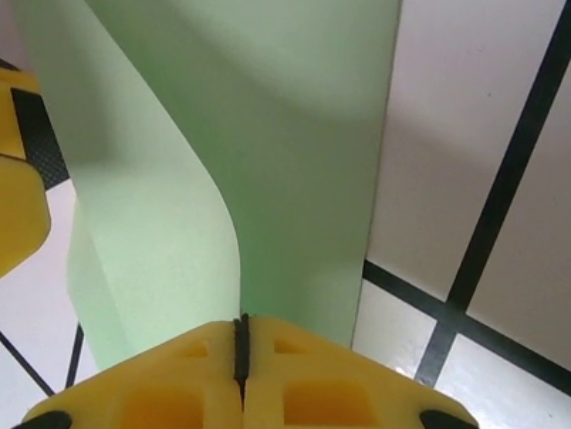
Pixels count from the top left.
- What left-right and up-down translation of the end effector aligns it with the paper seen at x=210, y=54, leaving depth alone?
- 0.7 cm to the left; 3.6 cm up
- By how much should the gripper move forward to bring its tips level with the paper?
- 5.0 cm
